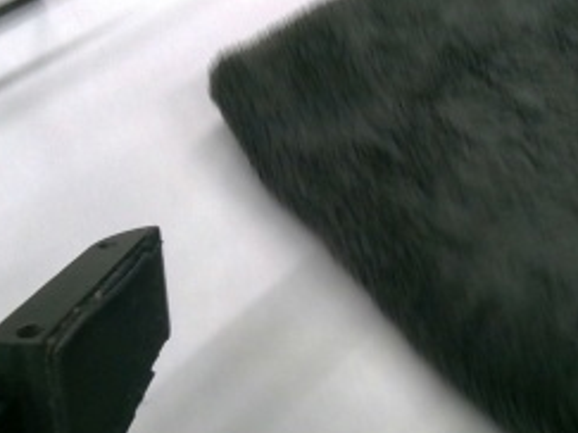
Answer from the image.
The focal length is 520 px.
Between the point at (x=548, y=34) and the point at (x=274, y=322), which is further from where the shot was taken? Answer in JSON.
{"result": "point at (x=548, y=34)"}
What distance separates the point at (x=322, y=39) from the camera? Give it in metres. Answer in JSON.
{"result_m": 0.172}
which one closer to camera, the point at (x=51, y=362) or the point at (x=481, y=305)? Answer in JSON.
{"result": "point at (x=51, y=362)"}
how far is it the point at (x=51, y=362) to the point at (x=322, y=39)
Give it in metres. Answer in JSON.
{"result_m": 0.139}
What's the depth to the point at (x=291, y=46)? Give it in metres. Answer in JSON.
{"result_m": 0.172}
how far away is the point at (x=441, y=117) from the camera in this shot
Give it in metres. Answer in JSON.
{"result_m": 0.162}
